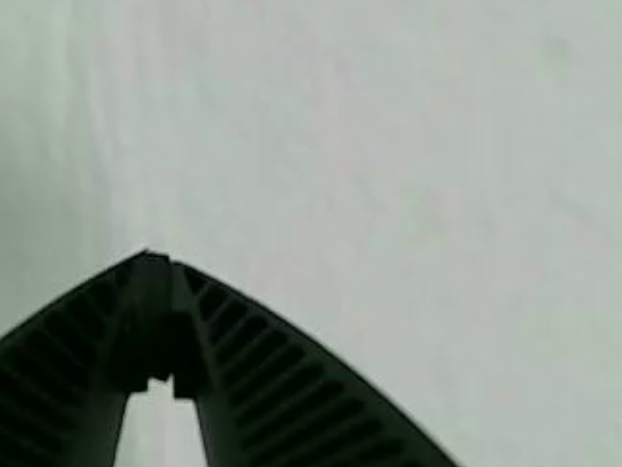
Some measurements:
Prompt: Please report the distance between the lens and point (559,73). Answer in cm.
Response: I'd estimate 21.0 cm.

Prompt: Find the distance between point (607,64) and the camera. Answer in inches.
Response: Point (607,64) sits about 8.3 in away.

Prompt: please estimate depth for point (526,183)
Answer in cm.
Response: The camera is 20.6 cm from point (526,183).

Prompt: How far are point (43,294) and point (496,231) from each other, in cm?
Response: It's about 10.9 cm.

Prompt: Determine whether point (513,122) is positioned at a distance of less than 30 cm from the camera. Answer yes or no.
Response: Yes

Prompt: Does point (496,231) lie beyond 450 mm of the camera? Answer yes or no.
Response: No

